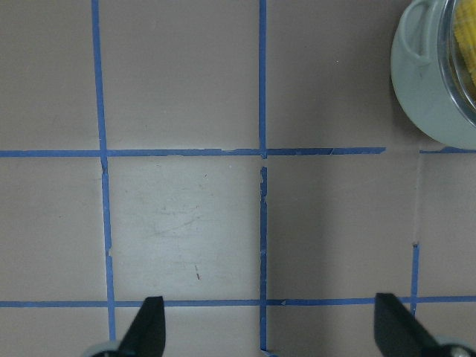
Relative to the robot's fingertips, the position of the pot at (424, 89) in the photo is higher.
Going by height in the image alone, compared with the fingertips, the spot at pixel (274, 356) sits lower.
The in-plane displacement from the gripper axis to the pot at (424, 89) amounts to 22 centimeters to the right and 14 centimeters up.
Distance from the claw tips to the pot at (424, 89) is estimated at 39 centimeters.
